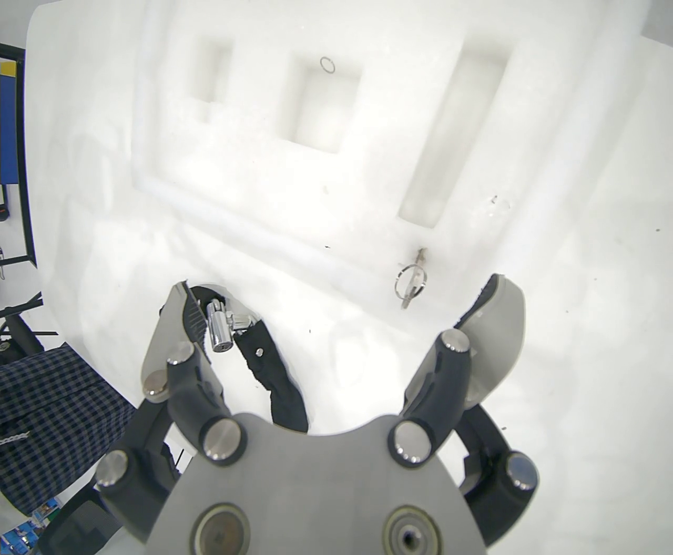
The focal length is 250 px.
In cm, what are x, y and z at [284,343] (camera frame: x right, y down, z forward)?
(-4.7, 8.0, 25.3)

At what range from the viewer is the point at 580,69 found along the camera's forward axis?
0.336 ft

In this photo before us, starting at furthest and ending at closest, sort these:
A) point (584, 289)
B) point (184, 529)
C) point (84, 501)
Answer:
point (84, 501)
point (584, 289)
point (184, 529)

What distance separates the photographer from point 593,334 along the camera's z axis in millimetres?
152

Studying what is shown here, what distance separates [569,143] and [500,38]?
0.201 ft

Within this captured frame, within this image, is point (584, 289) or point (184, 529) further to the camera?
point (584, 289)

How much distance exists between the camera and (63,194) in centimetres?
35.6

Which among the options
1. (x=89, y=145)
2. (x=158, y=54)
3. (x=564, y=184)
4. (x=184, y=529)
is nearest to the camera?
(x=184, y=529)

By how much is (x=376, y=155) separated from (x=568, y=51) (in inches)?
3.99

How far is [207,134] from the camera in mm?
189

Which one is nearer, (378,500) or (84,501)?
(378,500)

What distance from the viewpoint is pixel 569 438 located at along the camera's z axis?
171mm

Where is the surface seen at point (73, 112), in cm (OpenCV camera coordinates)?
(-34.2, -20.0, 30.4)

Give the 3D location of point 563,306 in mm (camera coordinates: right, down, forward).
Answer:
(152, 28, 157)

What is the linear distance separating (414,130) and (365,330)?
153 mm

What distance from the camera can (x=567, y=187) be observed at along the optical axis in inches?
4.44

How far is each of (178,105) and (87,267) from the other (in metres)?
0.34

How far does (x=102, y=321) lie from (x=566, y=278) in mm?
584

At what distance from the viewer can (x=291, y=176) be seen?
0.17 meters

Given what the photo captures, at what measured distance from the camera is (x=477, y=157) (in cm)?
13.1

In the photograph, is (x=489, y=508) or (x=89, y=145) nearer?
(x=489, y=508)

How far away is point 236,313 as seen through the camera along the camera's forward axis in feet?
0.85

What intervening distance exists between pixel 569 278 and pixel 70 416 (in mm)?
1000
